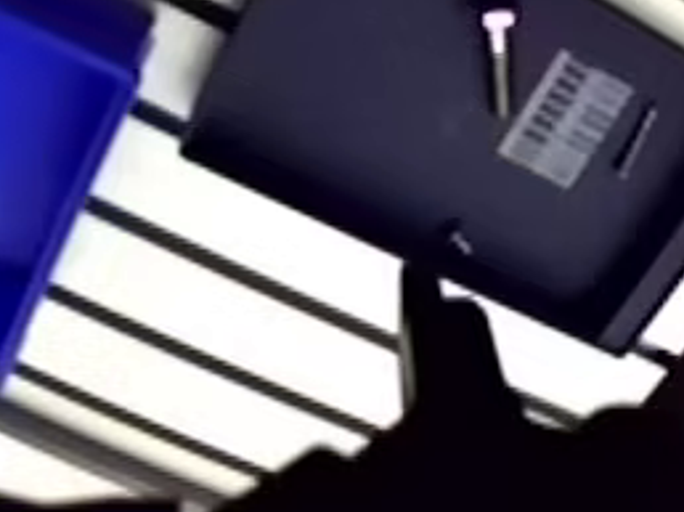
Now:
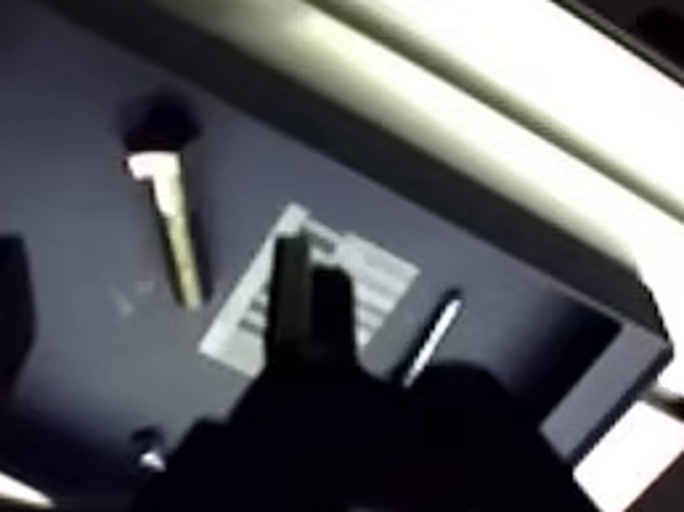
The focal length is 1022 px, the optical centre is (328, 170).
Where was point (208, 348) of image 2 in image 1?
[503, 151]
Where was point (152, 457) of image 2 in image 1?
[457, 239]
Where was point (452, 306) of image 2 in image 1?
[651, 112]
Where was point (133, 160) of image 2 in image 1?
[487, 16]
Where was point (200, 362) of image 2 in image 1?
[496, 161]
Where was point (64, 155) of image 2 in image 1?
[422, 23]
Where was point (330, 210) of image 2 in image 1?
[582, 52]
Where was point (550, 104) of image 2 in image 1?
out of view
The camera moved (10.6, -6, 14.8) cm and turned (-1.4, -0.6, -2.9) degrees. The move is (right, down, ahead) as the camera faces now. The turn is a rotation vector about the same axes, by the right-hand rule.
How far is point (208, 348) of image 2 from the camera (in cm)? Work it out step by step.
Same point in image 1: (503, 151)
Lens distortion: small
Without the rotation = (503, 151) rotated by (1.4, 0.6, 2.9) degrees = (516, 135)
Parallax in x = 516 − 208 = 308 px
Pixels from centre = 516 − 328 = 188 px
Depth = (focal length × move right − pixels from centre × move ahead) / parallax = (1022 × 10.6 − 188 × 14.8) / 308 = (10833.2 − 2782.4) / 308 = 8050.8 / 308 = 26.1 cm
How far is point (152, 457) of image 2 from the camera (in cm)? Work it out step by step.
Same point in image 1: (457, 239)
Lens distortion: too large to triangulate
Estimated depth ≈ 27.4 cm
